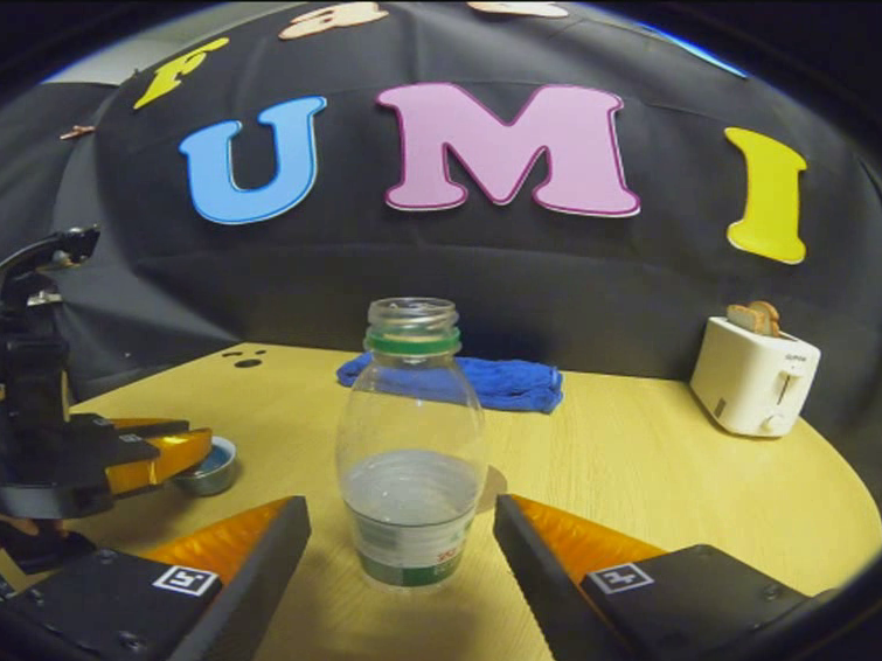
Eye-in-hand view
Looking at the picture, what's the actual width of the bottle?
A: 0.027 metres
B: 0.059 metres
B
Let me know the depth of the blue towel.
A: 0.456 metres
B: 0.925 metres
C: 1.317 metres
D: 0.649 metres
A
From the camera, how far is the bottle?
A: 0.062 metres
B: 0.289 metres
C: 0.134 metres
C
